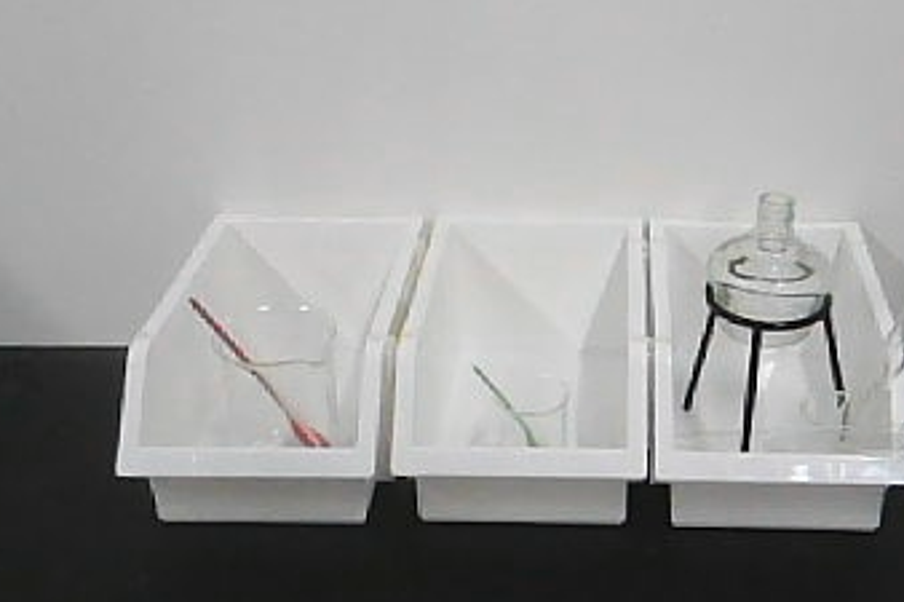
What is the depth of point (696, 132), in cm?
94.2
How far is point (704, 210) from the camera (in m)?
0.963
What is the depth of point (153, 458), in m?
0.795
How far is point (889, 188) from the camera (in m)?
0.952
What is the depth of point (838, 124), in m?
0.936
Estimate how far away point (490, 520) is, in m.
0.822
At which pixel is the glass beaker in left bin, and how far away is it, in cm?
(292, 346), 98.5 cm
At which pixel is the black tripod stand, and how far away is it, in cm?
(696, 370), 98.5 cm
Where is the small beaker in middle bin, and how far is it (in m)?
(514, 421), 0.899 m
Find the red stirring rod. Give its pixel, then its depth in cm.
(201, 309), 85.7 cm
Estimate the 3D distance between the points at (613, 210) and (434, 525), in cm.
27.1
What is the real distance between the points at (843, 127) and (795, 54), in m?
0.065
